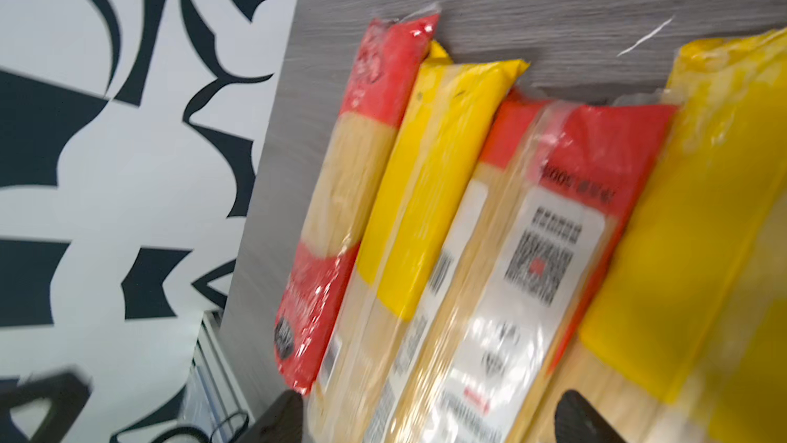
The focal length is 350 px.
> To reach the spaghetti bag seen at (396, 45), how far do I go left or right, up or down, forward or back? Report lengths in centimetres.
left by 2.4 centimetres / up by 7.0 centimetres / forward by 20.7 centimetres
> Can you tell how far the outer yellow bag seen at (459, 93) is from the camera? Report lengths in centimetres.
20.0 centimetres
> Before approaching the outer yellow bag seen at (459, 93), how far must I move horizontally and vertically to be lined up? Report lengths in centimetres.
right by 1.6 centimetres / up by 5.0 centimetres
